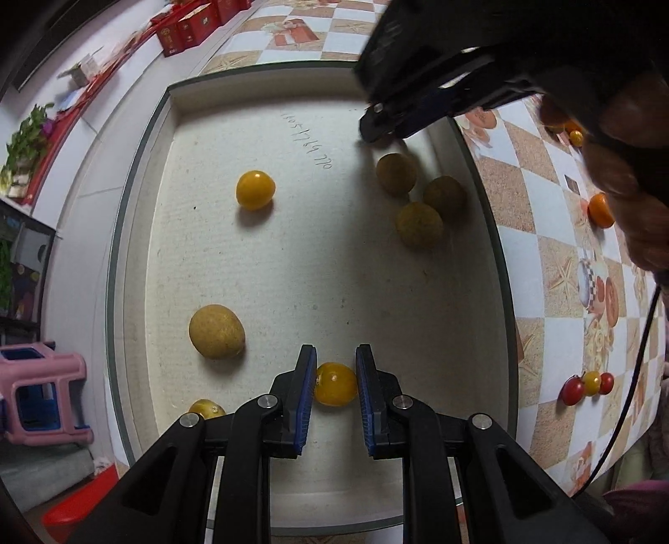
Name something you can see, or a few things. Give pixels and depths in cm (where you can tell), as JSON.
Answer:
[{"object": "tan longan", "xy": [216, 331], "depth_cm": 10.6}, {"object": "pink stool", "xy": [38, 398]}, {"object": "shallow white box", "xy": [142, 176], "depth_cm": 12.1}, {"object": "yellow cherry tomato", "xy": [335, 385], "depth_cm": 11.1}]

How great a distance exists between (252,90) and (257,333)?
0.181m

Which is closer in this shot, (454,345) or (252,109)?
(454,345)

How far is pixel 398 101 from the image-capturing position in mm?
103

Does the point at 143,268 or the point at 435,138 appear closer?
the point at 143,268

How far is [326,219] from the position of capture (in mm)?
144

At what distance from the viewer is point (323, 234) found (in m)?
0.142

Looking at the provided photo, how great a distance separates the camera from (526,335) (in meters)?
0.144

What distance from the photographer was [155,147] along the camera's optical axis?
0.130 metres

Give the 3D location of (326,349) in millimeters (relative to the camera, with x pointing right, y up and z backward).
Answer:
(-6, -33, -131)

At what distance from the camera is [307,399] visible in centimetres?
8.3

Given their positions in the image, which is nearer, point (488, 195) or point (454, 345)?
point (454, 345)

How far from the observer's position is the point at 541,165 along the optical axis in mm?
177

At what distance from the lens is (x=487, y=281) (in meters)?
0.128

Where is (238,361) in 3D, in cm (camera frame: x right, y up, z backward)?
(-5.2, -4.0, -12.6)

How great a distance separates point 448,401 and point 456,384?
0.037ft

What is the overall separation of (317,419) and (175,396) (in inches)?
3.30

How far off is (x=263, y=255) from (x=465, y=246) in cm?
12.0
